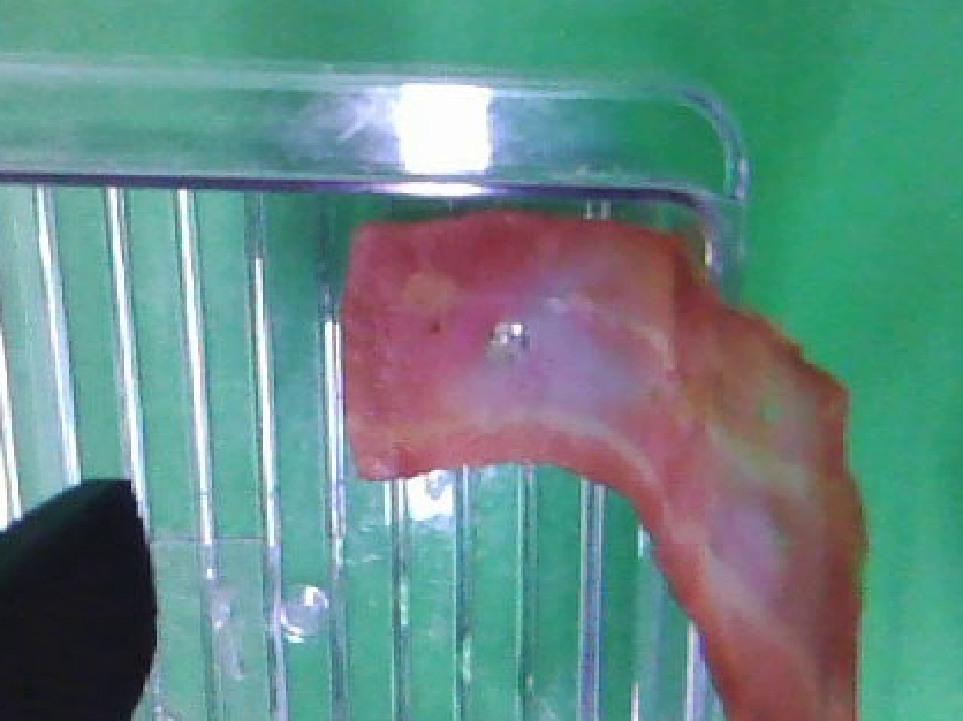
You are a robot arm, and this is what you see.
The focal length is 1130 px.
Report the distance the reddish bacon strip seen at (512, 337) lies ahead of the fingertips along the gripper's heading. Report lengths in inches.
2.6 inches.
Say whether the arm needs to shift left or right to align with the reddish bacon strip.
Left.
